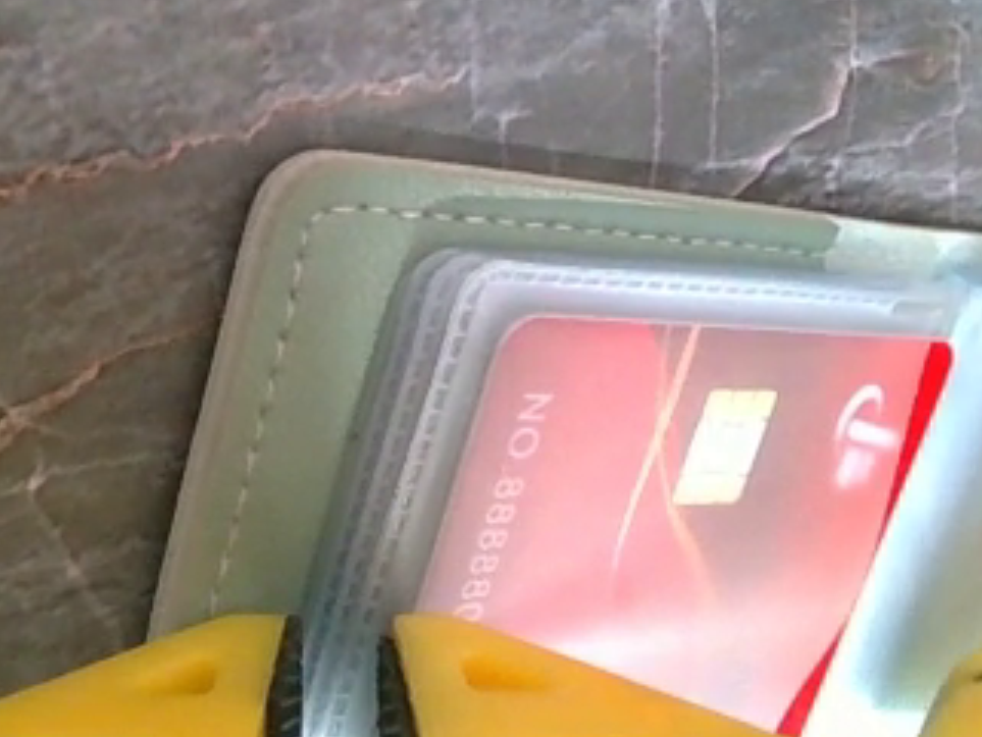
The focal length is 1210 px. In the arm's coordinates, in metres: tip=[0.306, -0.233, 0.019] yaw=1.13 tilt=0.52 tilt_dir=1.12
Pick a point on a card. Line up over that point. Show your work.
Card: pixel (705, 484)
Where the gripper would land: (336, 667)
Error right in the picture ≈ 0.035 m
Error up in the picture ≈ 0.005 m
Picture right, in the arm's axes = (cos(yaw), sin(yaw)) = (cos(1.13), sin(1.13)) = (0.427, 0.904)
Picture up, in the arm's axes = (-sin(yaw), cos(yaw)) = (-0.904, 0.427)
Move = error right × picture right + error up × picture up = 0.035 × (0.427, 0.904) + 0.005 × (-0.904, 0.427) = (0.010, 0.034) m
Target = tip + move = (0.306, -0.233) + (0.010, 0.034) = (0.316, -0.199) m
Distance to move = √(0.010² + 0.034²) = 0.035 m
Lined up before moving (within 0.02 m)? 0.035 ≥ 0.02, so no
